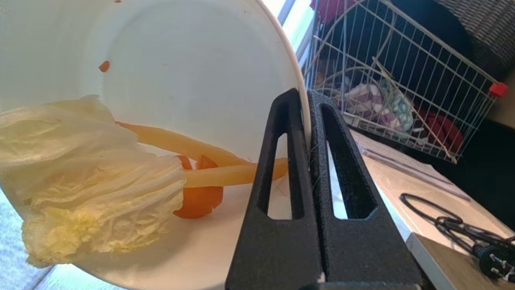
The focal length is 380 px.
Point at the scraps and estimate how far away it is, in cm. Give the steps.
Location: (73, 178)
Opposite edges: (70, 101), (99, 252)
Apparent size = √((99 − 70)² + (252 − 101)²) = 154 px
Actual size ≈ 6.0 cm
Distance = focal length × actual size ÷ apparent size = 380 × 6.0 ÷ 154 = 14.8 cm
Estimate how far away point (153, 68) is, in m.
0.165
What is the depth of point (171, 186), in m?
0.150
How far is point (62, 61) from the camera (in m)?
0.152
